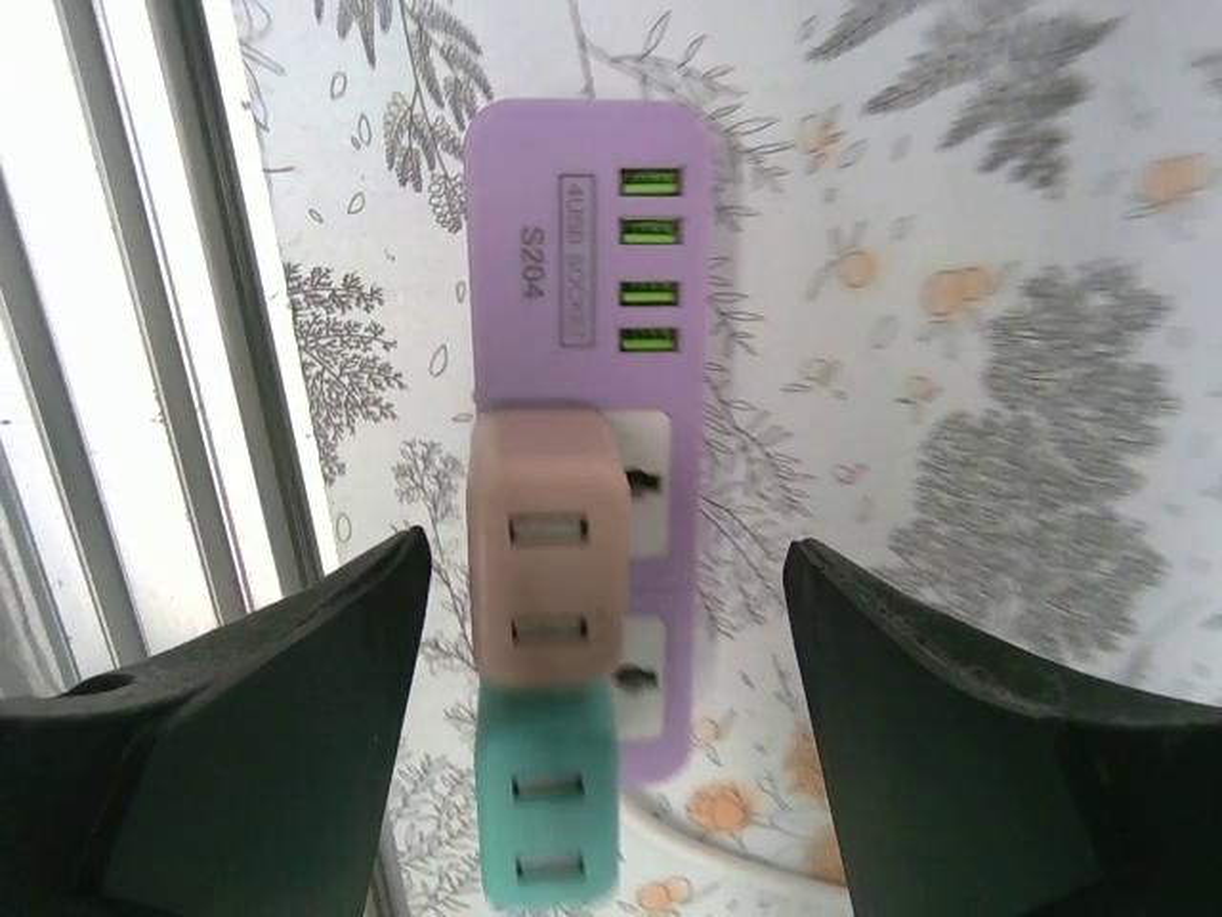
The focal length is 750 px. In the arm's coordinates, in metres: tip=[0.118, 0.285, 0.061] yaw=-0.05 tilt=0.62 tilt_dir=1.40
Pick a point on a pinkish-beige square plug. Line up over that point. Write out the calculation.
Pinkish-beige square plug: at (548, 564)
Where the gripper would land: (606, 552)
Gap right in the image ≈ -0.011 m
Gap up in the image ≈ 0.009 m
Image right, in the arm's axes = (cos(yaw), sin(yaw)) = (cos(-0.05), sin(-0.05)) = (0.999, -0.050)
Image up, in the arm's axes = (-sin(yaw), cos(yaw)) = (0.050, 0.999)
Move = gap right × image right + gap up × image up = -0.011 × (0.999, -0.050) + 0.009 × (0.050, 0.999) = (-0.011, 0.010) m
New position = tip + move = (0.118, 0.285) + (-0.011, 0.010) = (0.107, 0.295) m
Length of the move = √((-0.011)² + 0.010²) = 0.015 m
Already lined up (within 0.02 m)? 0.015 < 0.02, so yes
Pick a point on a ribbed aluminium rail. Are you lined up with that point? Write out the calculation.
Ribbed aluminium rail: at (134, 287)
Where the gripper would land: (606, 552)
Gap right in the image ≈ -0.108 m
Gap up in the image ≈ 0.051 m
Image right, in the arm's axes = (cos(yaw), sin(yaw)) = (cos(-0.05), sin(-0.05)) = (0.999, -0.050)
Image up, in the arm's axes = (-sin(yaw), cos(yaw)) = (0.050, 0.999)
Move = gap right × image right + gap up × image up = -0.108 × (0.999, -0.050) + 0.051 × (0.050, 0.999) = (-0.105, 0.056) m
New position = tip + move = (0.118, 0.285) + (-0.105, 0.056) = (0.013, 0.341) m
Length of the move = √((-0.105)² + 0.056²) = 0.119 m
Lined up (within 0.02 m)? 0.119 ≥ 0.02, so no
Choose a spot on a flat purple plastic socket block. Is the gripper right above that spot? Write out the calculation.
Flat purple plastic socket block: at (592, 211)
Where the gripper would land: (606, 552)
Gap right in the image ≈ -0.001 m
Gap up in the image ≈ 0.066 m
Image right, in the arm's axes = (cos(yaw), sin(yaw)) = (cos(-0.05), sin(-0.05)) = (0.999, -0.050)
Image up, in the arm's axes = (-sin(yaw), cos(yaw)) = (0.050, 0.999)
Move = gap right × image right + gap up × image up = -0.001 × (0.999, -0.050) + 0.066 × (0.050, 0.999) = (0.002, 0.066) m
New position = tip + move = (0.118, 0.285) + (0.002, 0.066) = (0.120, 0.351) m
Length of the move = √(0.002² + 0.066²) = 0.066 m
Lined up (within 0.02 m)? 0.066 ≥ 0.02, so no
